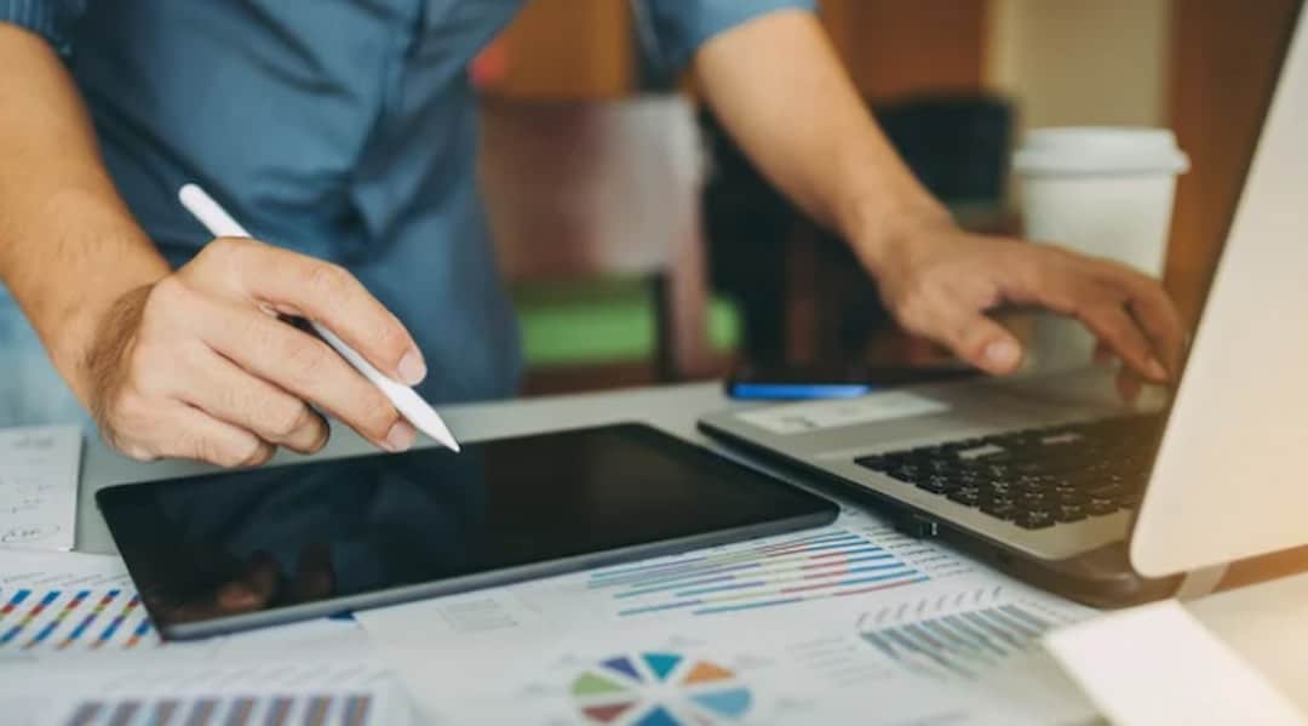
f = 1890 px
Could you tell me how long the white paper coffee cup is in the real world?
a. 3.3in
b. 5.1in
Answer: b
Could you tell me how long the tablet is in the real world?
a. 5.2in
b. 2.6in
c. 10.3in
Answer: c
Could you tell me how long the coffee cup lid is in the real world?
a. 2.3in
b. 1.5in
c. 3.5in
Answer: c
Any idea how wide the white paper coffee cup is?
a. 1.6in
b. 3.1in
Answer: b
